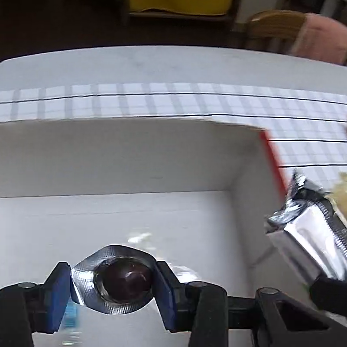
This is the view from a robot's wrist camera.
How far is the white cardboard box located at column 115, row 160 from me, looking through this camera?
Looks like 12.1 inches.

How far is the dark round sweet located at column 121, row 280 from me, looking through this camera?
Looks like 5.5 inches.

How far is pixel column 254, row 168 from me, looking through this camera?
Looks like 12.6 inches.

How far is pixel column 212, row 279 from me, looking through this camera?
Looks like 12.4 inches.

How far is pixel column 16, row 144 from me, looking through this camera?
Looks like 10.4 inches.

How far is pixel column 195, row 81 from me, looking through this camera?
Looks like 19.8 inches.

